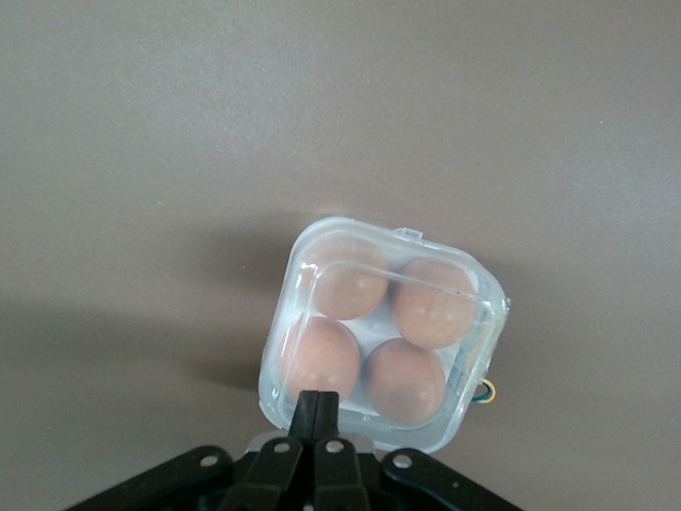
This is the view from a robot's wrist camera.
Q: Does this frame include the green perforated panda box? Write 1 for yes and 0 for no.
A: 0
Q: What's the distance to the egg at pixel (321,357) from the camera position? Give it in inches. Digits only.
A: 7.7
